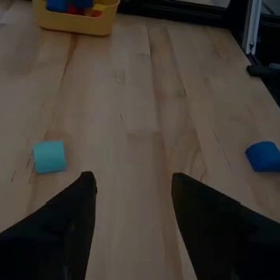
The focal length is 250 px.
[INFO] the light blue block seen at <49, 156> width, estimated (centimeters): 3.0
